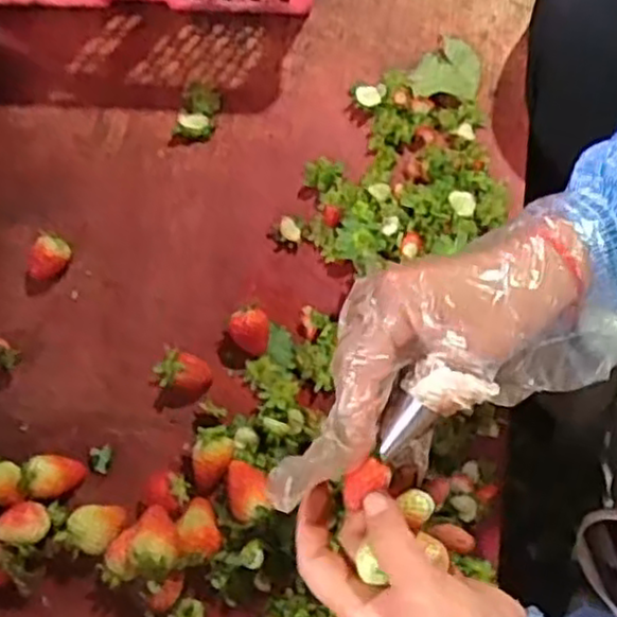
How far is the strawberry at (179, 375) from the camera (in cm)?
46.5
